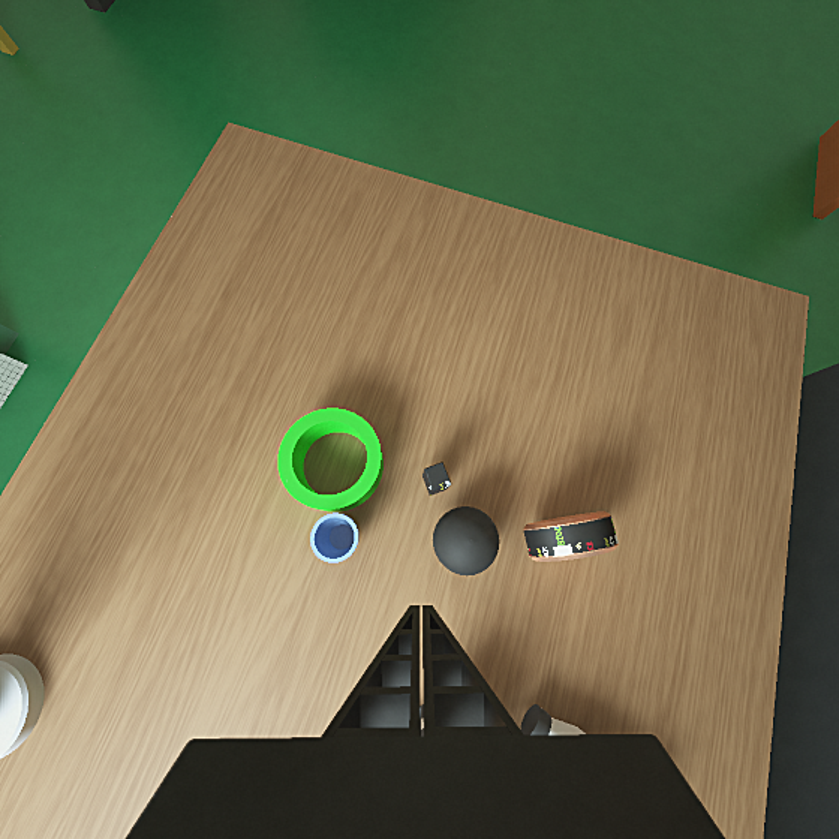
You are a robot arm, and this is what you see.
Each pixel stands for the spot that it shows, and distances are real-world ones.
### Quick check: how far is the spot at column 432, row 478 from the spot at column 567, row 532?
~132 mm

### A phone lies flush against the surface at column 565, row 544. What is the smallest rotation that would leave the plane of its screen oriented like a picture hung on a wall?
~62 deg

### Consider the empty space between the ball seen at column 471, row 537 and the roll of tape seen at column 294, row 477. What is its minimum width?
~75 mm

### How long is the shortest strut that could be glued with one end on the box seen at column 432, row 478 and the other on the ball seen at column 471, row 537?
~22 mm

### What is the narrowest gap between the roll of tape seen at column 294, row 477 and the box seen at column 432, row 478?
~44 mm

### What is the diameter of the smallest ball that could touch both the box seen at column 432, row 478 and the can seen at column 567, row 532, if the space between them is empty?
~85 mm

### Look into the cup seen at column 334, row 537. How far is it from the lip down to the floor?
~47 mm

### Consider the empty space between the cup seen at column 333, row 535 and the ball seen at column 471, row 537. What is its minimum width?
~73 mm

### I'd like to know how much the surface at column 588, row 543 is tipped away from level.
~1 deg

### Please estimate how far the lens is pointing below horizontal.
~75 deg

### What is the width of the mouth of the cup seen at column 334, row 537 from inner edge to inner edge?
~38 mm

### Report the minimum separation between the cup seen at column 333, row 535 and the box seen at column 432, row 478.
~81 mm

